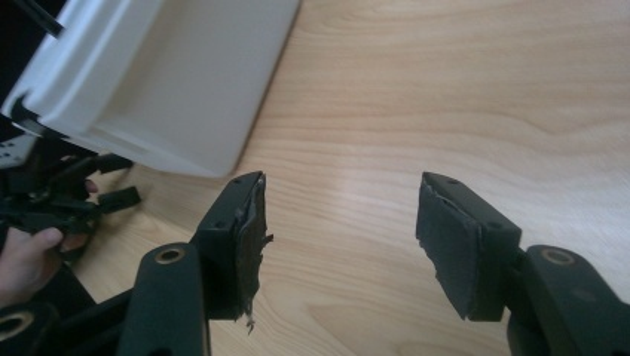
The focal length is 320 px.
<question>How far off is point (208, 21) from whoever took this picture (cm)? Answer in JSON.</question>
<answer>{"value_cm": 25.0}</answer>
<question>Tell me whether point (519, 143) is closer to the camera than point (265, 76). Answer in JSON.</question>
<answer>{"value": true}</answer>
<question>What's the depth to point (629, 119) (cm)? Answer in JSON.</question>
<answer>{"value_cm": 14.0}</answer>
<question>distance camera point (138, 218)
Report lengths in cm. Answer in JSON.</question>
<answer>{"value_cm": 36.4}</answer>
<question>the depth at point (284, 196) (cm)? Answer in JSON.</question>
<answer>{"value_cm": 24.4}</answer>
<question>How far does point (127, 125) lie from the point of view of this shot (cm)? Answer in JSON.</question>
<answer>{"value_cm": 21.4}</answer>
